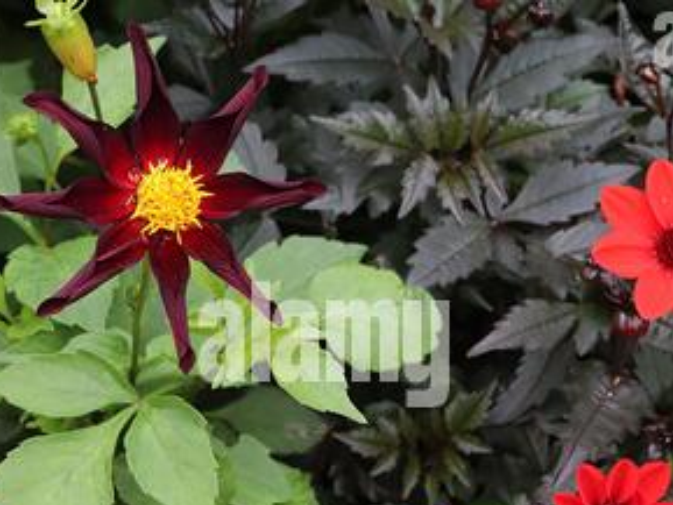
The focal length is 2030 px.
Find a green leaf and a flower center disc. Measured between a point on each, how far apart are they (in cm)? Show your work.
Green leaf: at (54, 496), depth ≈ 62.2 cm
Flower center disc: at (168, 198), depth ≈ 59.7 cm
Difference across the image ≈ 9.7 cm
Depth difference = 62.2 - 59.7 = 2.5 cm
Straight-line distance = √(difference across the image² + depth difference²) = √(9.7² + 2.5²) = 10.0 cm
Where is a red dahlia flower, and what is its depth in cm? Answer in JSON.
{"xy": [159, 191], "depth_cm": 59.7}
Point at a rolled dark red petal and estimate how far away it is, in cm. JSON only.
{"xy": [152, 105], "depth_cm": 60.0}
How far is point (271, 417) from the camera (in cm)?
73.5
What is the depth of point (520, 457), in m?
0.76
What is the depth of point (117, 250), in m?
0.59
